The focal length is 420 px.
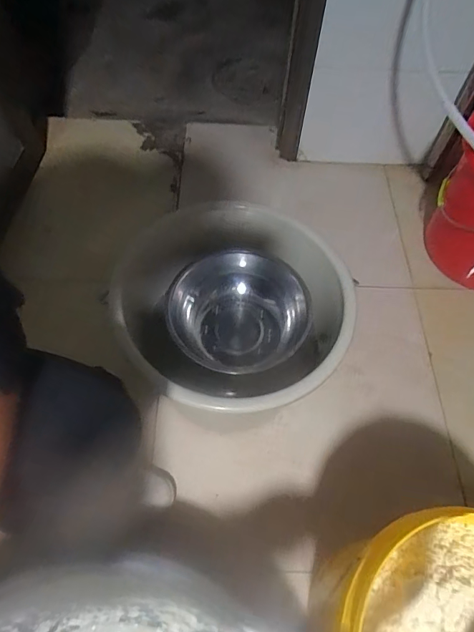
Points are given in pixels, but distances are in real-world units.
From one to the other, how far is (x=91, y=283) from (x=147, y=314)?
0.252m

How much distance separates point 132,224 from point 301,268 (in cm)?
56.5

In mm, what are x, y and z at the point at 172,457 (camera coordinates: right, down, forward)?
(-126, 274, 812)

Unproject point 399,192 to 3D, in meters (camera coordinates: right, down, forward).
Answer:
(0.450, -0.343, 1.149)

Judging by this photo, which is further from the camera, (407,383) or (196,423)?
(407,383)

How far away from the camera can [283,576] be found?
727 millimetres

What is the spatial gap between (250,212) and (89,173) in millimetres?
667

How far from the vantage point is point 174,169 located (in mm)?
1172

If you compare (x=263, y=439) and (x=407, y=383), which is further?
(x=407, y=383)

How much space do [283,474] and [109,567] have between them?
355mm

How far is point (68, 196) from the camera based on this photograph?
1120 mm

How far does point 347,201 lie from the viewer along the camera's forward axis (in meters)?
1.222

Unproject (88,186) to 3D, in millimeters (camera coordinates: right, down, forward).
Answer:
(-408, -357, 1143)

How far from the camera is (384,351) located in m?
0.963

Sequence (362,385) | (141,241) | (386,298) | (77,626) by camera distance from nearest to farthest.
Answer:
(77,626) → (362,385) → (386,298) → (141,241)

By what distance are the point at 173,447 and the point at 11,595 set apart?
32.7 cm

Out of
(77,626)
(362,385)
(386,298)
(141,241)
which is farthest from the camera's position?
(141,241)

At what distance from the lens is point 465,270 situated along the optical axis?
3.285ft

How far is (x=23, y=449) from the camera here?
1.003 ft

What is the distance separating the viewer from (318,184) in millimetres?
1226

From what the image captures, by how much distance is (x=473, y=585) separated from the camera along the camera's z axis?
0.458 meters

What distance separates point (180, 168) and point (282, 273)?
59.5 centimetres

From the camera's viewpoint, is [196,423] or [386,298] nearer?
[196,423]
